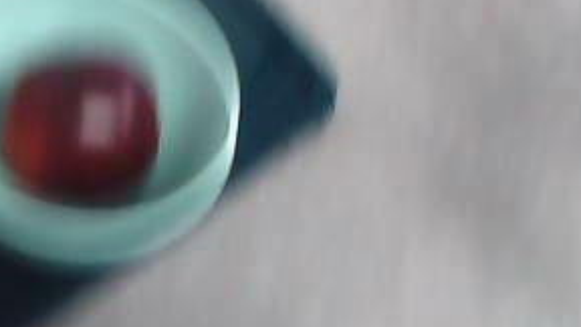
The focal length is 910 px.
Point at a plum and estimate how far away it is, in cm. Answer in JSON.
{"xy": [79, 132], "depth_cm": 35.4}
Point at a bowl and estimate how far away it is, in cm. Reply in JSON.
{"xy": [188, 166], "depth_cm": 37.8}
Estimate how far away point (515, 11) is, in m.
0.559
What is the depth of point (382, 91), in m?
0.486
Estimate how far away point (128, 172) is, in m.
0.369
